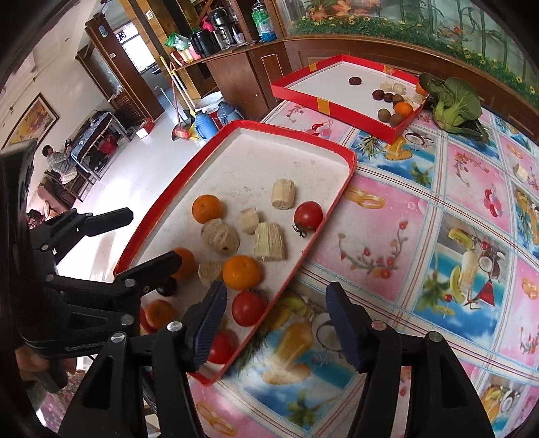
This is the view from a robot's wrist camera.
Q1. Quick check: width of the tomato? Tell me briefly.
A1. About 2.9 centimetres, judging by the image.

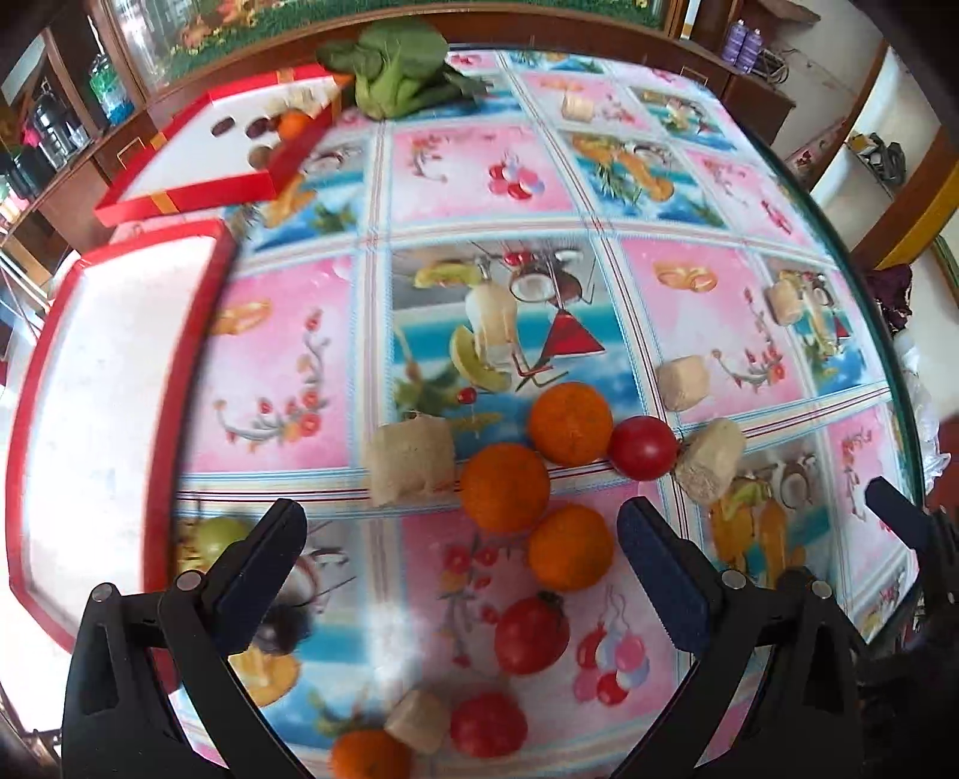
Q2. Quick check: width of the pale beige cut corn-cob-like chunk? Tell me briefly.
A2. About 4.0 centimetres, judging by the image.

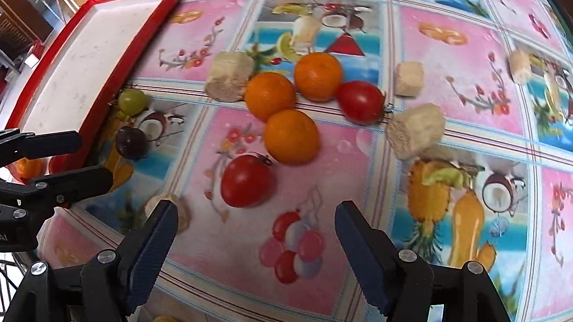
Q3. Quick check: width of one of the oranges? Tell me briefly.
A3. About 3.5 centimetres, judging by the image.

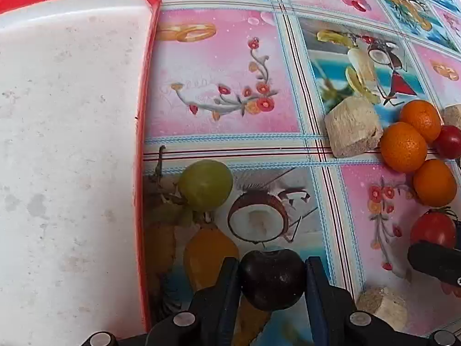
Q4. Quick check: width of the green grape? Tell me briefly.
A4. About 2.9 centimetres, judging by the image.

